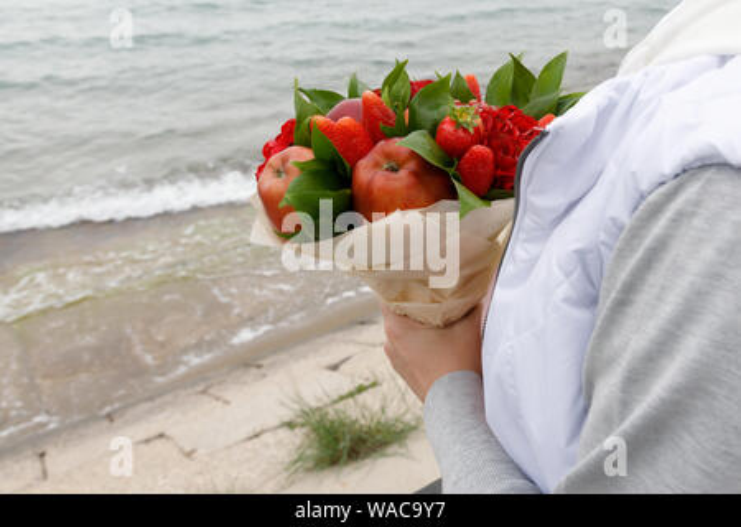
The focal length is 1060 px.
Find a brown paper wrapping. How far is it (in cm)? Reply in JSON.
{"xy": [405, 280], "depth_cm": 84.0}
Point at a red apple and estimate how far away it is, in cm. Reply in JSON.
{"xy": [397, 181], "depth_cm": 75.6}
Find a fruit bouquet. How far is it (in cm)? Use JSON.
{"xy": [407, 181], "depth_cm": 76.3}
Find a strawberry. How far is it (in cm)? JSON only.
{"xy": [346, 137], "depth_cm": 79.2}
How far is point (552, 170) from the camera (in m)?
0.632
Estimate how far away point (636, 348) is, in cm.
55.0
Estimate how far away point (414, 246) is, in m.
0.764
